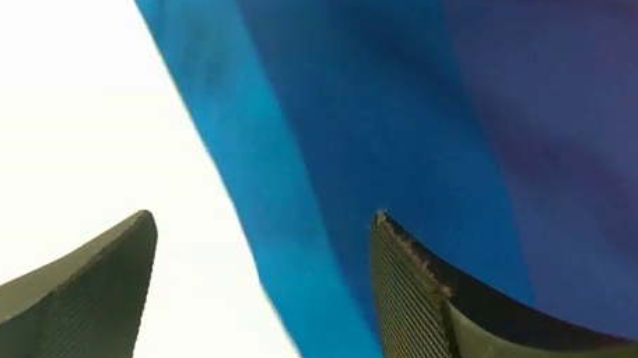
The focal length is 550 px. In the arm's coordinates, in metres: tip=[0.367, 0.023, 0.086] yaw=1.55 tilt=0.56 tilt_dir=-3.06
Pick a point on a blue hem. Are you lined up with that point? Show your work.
Blue hem: pixel (231, 111)
Where the gripper would land: (280, 134)
Offset right in the image ≈ -0.020 m
Offset up in the image ≈ 0.010 m
Image right, in the arm's axes = (cos(yaw), sin(yaw)) = (cos(1.55), sin(1.55)) = (0.021, 1.000)
Image up, in the arm's axes = (-sin(yaw), cos(yaw)) = (-1.000, 0.021)
Move = offset right × image right + offset up × image up = -0.020 × (0.021, 1.000) + 0.010 × (-1.000, 0.021) = (-0.010, -0.020) m
Goal = tip + move = (0.367, 0.023) + (-0.010, -0.020) = (0.357, 0.003) m
Distance to move = √((-0.010)² + (-0.020)²) = 0.022 m
Lined up (within 0.02 m)? 0.022 ≥ 0.02, so no
